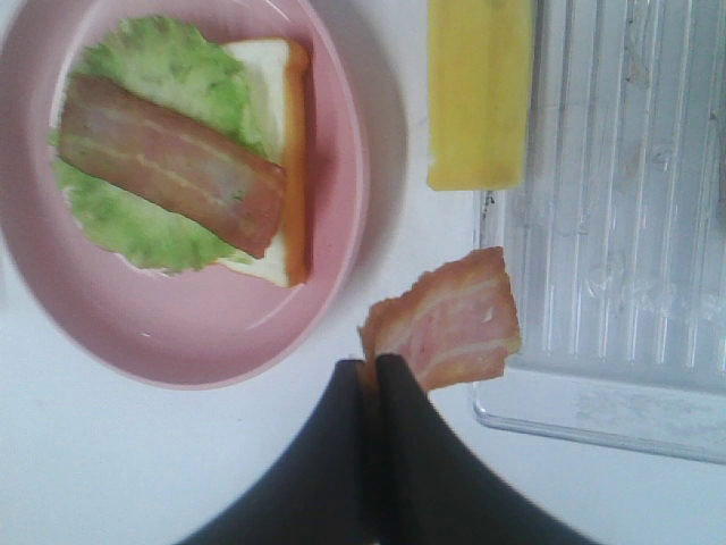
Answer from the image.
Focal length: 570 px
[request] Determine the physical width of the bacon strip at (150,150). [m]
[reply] About 0.044 metres
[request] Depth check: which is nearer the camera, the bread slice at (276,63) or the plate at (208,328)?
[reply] The bread slice
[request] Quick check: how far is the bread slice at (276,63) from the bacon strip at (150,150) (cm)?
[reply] About 7.3 centimetres
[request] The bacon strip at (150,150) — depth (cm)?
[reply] About 26.3 centimetres
